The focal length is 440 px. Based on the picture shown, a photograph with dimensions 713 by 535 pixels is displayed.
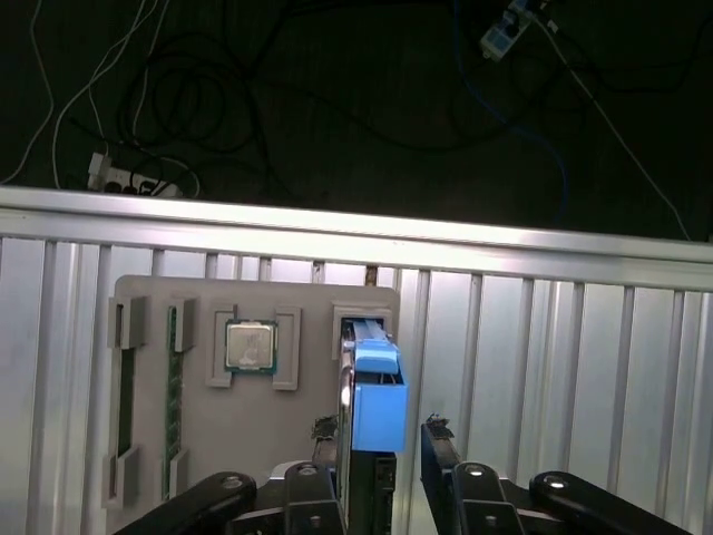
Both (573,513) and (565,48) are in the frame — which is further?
(565,48)

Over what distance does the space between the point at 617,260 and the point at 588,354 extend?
0.08 m

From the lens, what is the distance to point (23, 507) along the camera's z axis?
1.066 feet

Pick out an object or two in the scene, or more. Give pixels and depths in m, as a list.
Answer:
- disk (372, 401): 0.173 m
- processor chip (252, 344): 0.310 m
- grey holder plate (300, 301): 0.323 m
- memory stick (175, 401): 0.308 m

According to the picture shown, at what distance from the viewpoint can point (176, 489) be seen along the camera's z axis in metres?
0.30

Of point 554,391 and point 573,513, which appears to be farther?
point 554,391

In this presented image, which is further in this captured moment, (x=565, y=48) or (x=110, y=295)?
(x=565, y=48)

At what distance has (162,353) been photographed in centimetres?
32.0

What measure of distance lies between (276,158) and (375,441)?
1059 millimetres

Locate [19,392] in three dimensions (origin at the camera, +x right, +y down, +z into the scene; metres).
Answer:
(-0.249, 0.089, 0.323)

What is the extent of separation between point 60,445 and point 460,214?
1.01 m

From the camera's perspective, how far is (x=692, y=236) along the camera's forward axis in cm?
118.5

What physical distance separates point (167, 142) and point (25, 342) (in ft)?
3.08

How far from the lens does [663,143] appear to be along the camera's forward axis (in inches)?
46.26

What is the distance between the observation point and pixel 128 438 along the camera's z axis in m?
0.32

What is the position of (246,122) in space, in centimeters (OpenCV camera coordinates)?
(-28.4, -39.2, 114.2)

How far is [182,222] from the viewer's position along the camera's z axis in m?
0.33

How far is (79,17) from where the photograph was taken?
114.1cm
